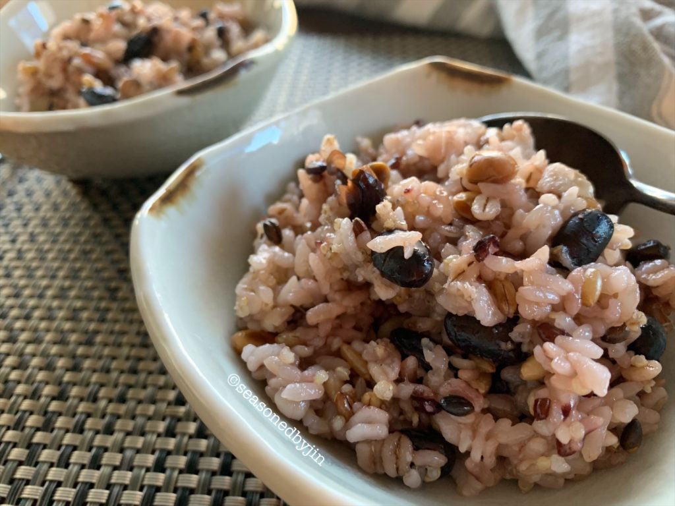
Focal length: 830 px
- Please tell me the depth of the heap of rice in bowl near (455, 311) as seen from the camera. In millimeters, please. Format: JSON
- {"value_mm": 154}
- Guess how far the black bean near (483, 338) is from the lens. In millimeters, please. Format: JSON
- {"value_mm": 152}
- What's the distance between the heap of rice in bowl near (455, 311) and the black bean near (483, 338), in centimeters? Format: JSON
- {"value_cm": 0.7}
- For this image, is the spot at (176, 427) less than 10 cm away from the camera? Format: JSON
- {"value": false}
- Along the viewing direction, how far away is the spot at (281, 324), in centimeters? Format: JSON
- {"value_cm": 16.9}
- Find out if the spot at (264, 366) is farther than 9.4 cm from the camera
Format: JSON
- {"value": true}
